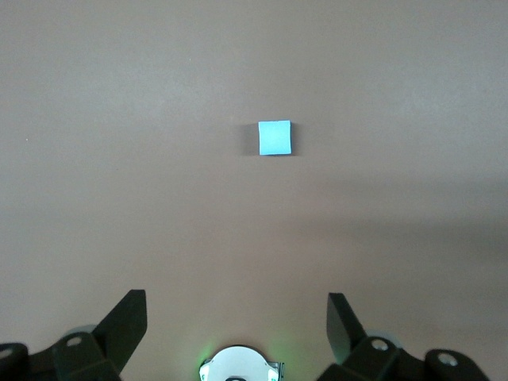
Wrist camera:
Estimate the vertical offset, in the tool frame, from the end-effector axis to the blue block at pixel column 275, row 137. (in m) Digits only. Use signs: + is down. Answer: -0.130
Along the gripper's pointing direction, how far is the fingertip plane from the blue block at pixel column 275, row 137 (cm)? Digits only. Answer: 41.6
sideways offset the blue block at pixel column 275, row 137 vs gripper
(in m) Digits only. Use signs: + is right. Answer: 0.045
